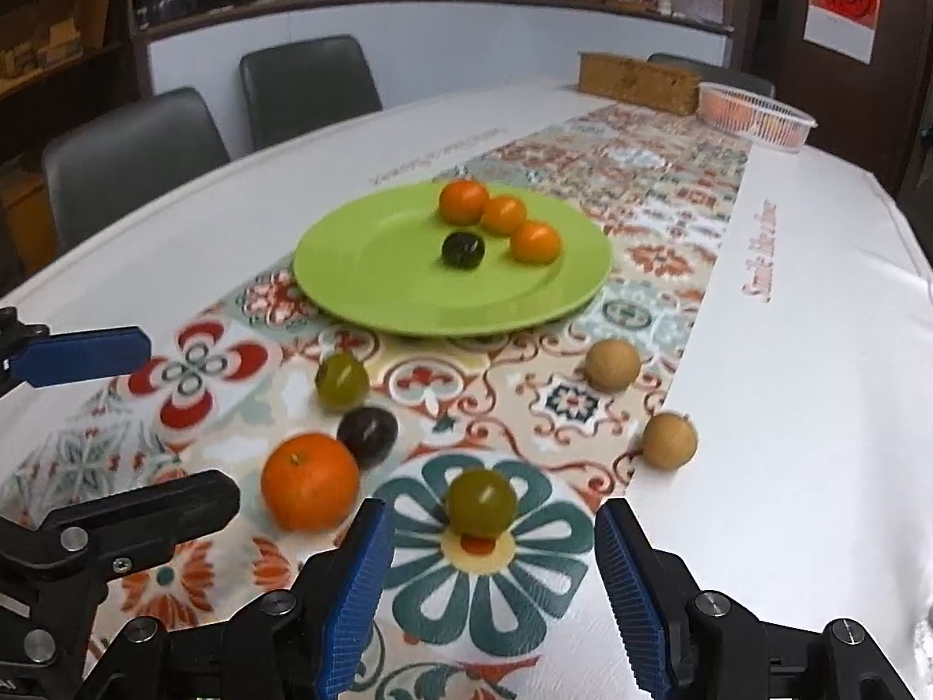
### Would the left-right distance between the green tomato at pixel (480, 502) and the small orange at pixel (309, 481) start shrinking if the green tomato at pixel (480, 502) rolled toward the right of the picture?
no

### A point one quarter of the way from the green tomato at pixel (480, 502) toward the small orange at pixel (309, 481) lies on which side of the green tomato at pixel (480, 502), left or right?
left

